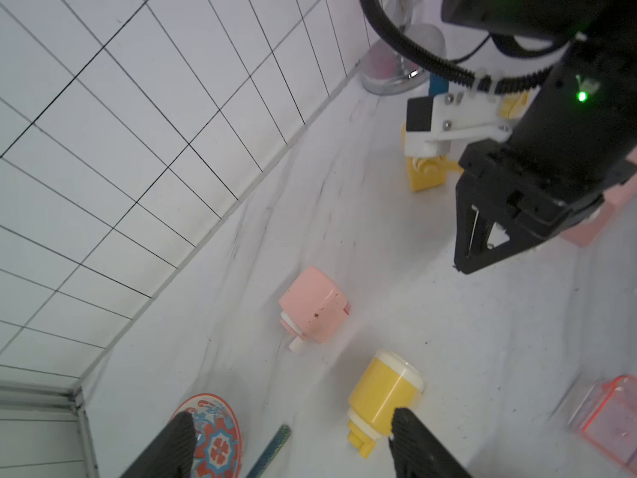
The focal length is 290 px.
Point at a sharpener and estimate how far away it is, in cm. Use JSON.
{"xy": [383, 398], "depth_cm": 24.7}
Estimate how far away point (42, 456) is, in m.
0.48
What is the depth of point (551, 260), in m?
0.30
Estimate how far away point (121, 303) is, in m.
0.56
